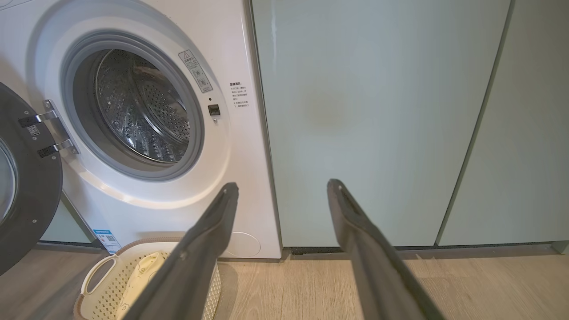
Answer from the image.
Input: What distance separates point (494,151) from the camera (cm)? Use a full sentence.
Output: Point (494,151) appears at a camera distance of 44.2 cm.
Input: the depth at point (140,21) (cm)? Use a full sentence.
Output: The depth of point (140,21) is 37.1 cm.
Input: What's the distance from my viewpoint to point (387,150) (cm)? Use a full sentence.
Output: The range from the camera to point (387,150) is 45.0 cm.
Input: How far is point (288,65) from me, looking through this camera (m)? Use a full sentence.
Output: Seen from the camera, point (288,65) lies at a depth of 0.380 m.
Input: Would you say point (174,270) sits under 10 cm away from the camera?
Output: yes
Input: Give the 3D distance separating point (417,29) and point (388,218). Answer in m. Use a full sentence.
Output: The direct distance between point (417,29) and point (388,218) works out to 0.413 m.
